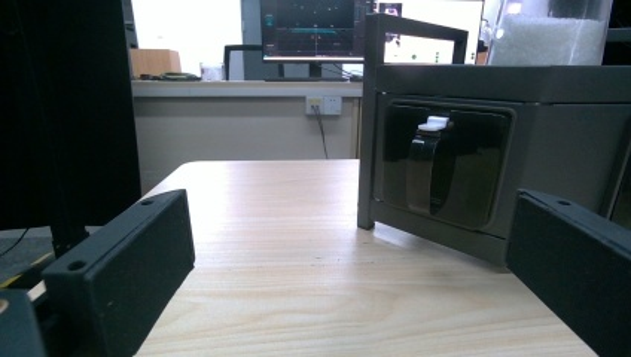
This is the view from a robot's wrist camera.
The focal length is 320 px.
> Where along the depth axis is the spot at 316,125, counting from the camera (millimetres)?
around 1576 mm
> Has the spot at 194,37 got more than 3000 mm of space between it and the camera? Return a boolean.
true
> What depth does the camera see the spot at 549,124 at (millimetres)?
around 213 mm
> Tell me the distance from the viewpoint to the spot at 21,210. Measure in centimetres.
around 115.2 cm
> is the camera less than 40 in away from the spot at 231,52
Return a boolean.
false
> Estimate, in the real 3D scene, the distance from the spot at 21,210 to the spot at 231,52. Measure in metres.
around 1.516 m
